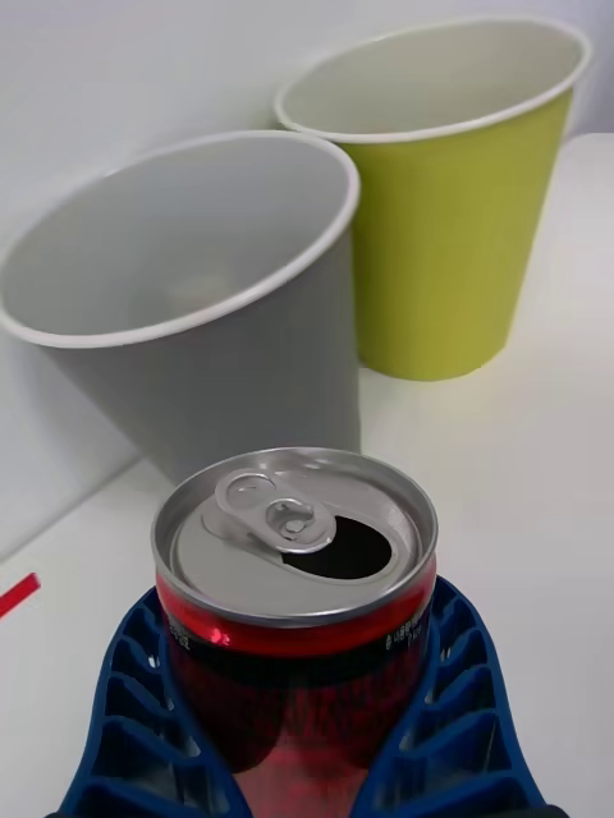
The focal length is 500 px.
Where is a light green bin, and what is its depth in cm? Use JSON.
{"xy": [454, 157], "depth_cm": 29.1}
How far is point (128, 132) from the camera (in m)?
0.33
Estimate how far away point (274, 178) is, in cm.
33.2
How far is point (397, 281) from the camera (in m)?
0.37
